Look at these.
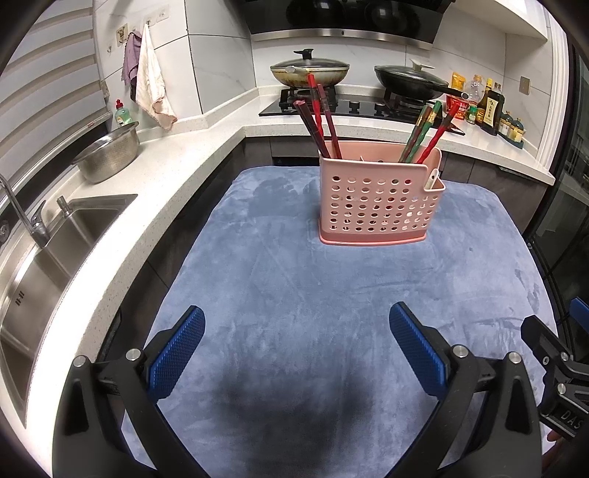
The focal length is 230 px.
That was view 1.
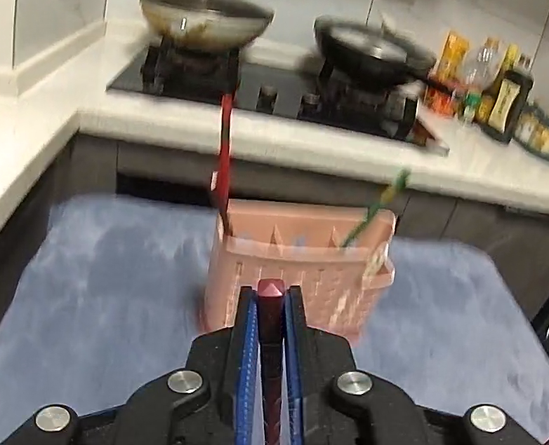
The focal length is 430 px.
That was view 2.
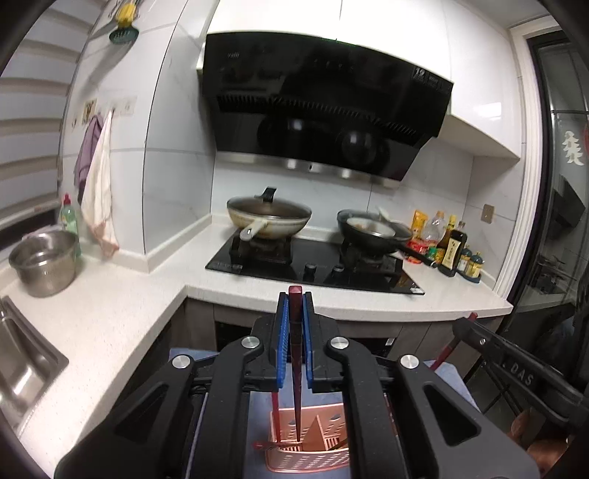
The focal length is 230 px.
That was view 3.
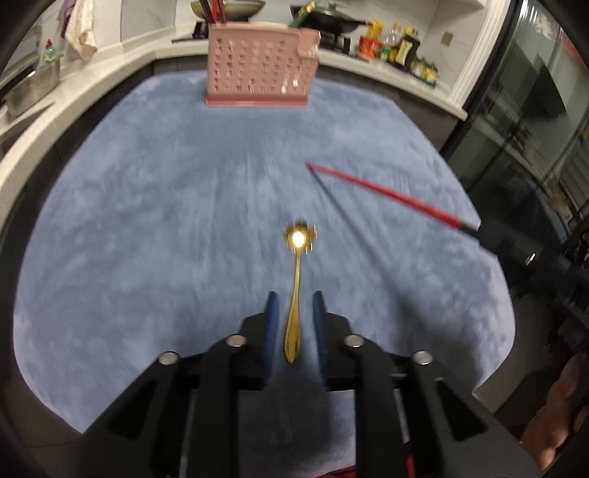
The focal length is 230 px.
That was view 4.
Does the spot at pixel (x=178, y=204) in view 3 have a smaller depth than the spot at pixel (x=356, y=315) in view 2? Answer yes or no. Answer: no
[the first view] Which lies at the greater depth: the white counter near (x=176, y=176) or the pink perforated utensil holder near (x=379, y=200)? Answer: the white counter
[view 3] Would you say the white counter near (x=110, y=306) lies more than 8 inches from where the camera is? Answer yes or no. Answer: yes
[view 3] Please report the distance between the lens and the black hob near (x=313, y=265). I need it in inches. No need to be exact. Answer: 29 inches
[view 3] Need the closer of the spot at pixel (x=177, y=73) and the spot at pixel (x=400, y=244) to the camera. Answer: the spot at pixel (x=177, y=73)
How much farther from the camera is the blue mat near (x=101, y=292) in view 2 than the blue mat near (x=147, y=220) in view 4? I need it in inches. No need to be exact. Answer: 11 inches
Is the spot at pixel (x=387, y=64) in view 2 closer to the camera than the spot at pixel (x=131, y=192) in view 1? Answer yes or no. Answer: no
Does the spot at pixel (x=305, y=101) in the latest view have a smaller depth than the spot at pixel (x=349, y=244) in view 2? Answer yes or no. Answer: yes
